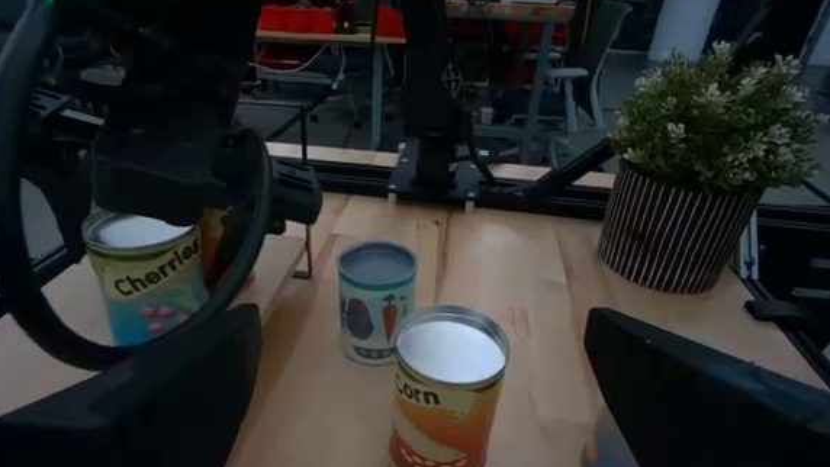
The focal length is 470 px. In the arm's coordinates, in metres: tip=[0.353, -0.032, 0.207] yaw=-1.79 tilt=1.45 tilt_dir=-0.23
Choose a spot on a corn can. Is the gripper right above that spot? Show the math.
Corn can: at (447, 399)
Spot straight below the gripper: below the picture
Error right in the picture ≈ 0.028 m
Error up in the picture ≈ 0.109 m
Picture right, in the arm's axes = (cos(yaw), sin(yaw)) = (cos(-1.79), sin(-1.79)) = (-0.217, -0.976)
Picture up, in the arm's axes = (-sin(yaw), cos(yaw)) = (0.976, -0.217)
Move = error right · picture right + error up · picture up = 0.028 · (-0.217, -0.976) + 0.109 · (0.976, -0.217) = (0.100, -0.051) m
Target = tip + move = (0.353, -0.032) + (0.100, -0.051) = (0.453, -0.083) m
Length of the move = √(0.100² + (-0.051)²) = 0.112 m
Lined up (within 0.02 m)? 0.112 ≥ 0.02, so no
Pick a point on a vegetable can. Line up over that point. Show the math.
Vegetable can: at (376, 300)
Spot straight below the gripper: below the picture
Error right in the picture ≈ -0.014 m
Error up in the picture ≈ 0.216 m
Picture right, in the arm's axes = (cos(yaw), sin(yaw)) = (cos(-1.79), sin(-1.79)) = (-0.217, -0.976)
Picture up, in the arm's axes = (-sin(yaw), cos(yaw)) = (0.976, -0.217)
Move = error right · picture right + error up · picture up = -0.014 · (-0.217, -0.976) + 0.216 · (0.976, -0.217) = (0.214, -0.033) m
Target = tip + move = (0.353, -0.032) + (0.214, -0.033) = (0.567, -0.065) m
Length of the move = √(0.214² + (-0.033)²) = 0.217 m
Already lined up (within 0.02 m)? 0.217 ≥ 0.02, so no
